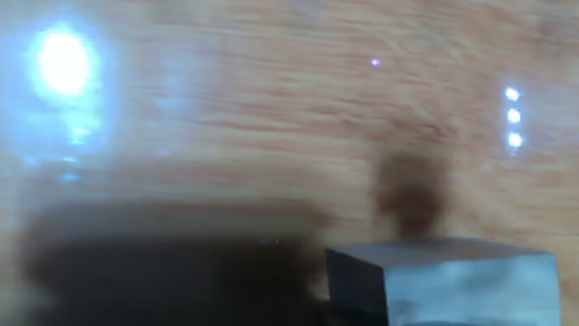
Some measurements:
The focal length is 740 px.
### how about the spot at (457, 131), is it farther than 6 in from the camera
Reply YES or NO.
YES

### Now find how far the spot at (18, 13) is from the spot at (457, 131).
5.9 in

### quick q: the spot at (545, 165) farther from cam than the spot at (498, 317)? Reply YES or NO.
YES

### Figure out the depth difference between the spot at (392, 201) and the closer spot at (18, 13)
1.4 in

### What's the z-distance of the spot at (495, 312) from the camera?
7.0 in

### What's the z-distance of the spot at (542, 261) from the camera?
7.2 in

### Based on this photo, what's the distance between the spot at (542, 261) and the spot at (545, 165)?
3.7 in

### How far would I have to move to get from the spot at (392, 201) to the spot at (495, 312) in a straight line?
3.1 in

